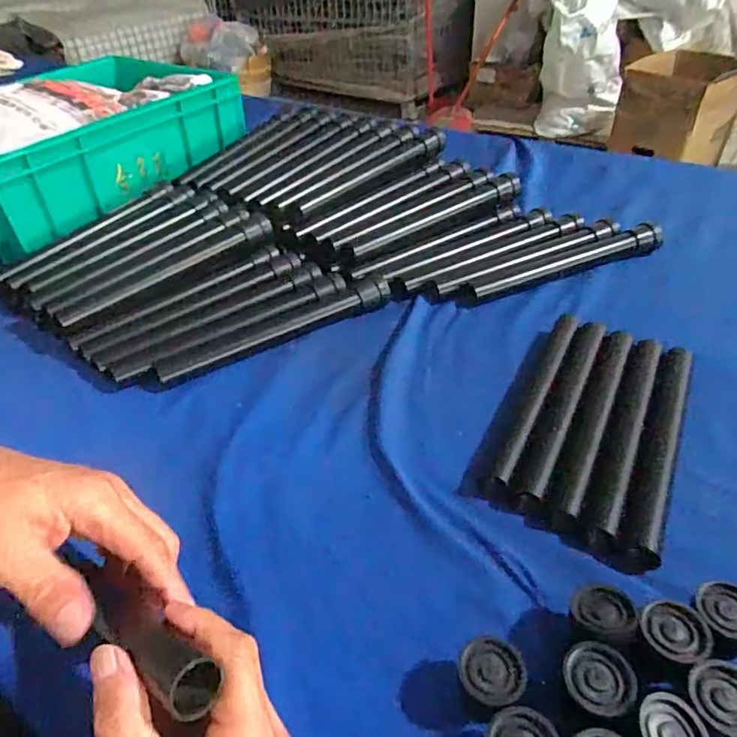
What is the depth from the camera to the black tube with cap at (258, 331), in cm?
57.0
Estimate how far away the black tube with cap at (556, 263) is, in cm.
62.7
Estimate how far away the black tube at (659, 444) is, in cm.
42.9
